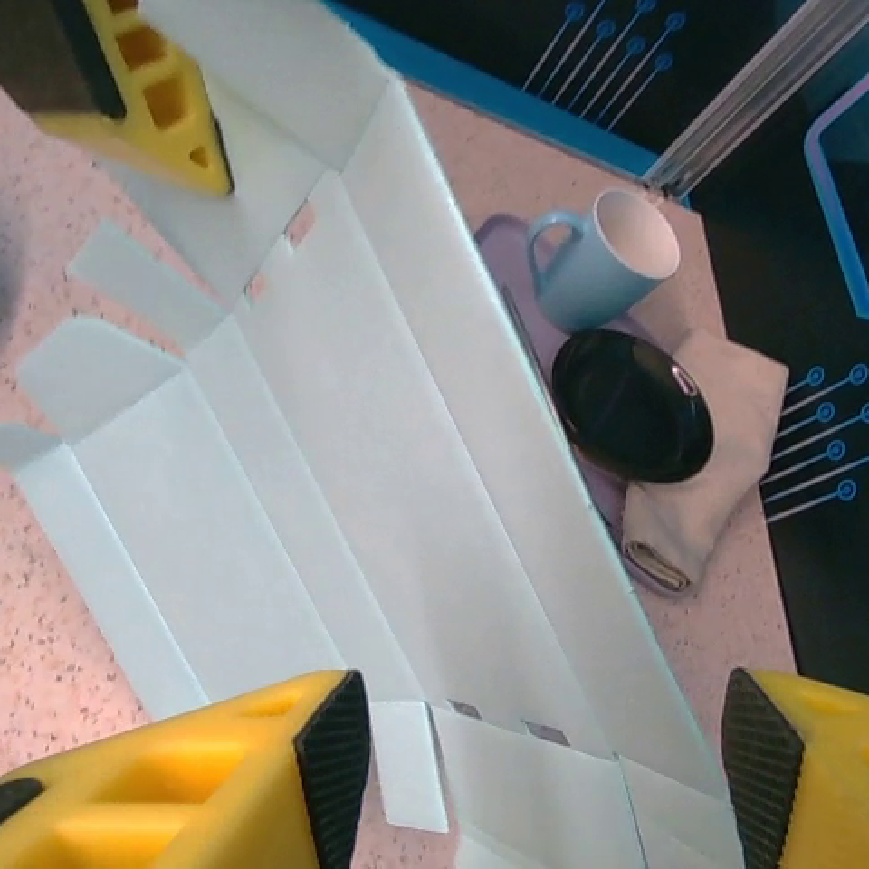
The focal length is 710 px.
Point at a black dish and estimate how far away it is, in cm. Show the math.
Location: (636, 417)
Edge pixels: (564, 343), (694, 473)
Apparent size = sqrt((694 - 564)^2 + (473 - 343)^2) = 184 px
Actual size ≈ 14.7 cm
Depth = focal length * actual size / apparent size = 710 * 14.7 / 184 = 56.7 cm
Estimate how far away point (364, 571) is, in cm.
22.2
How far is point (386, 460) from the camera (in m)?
0.186
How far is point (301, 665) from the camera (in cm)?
26.5
